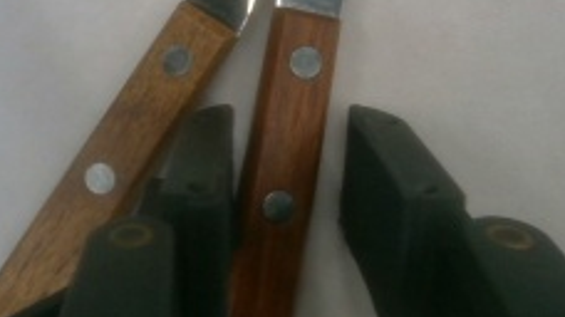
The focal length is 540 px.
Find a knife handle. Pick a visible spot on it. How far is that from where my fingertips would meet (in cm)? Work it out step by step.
Where the fingertips would meet: at (284, 143), depth ≈ 11.2 cm
Knife handle: at (97, 189), depth ≈ 10.2 cm
Ahead = object depth − fingertip depth = 10.2 − 11.2 = -1.0 cm
Right of the fingertips ≈ -3.6 cm
Down from the fingertips ≈ 0.8 cm
Distance = √(ahead² + right² + down²) = √((-1.0)² + (-3.6)² + 0.8²) = 3.8 cm
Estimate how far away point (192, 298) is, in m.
0.071
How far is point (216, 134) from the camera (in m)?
0.101
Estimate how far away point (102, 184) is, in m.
0.102
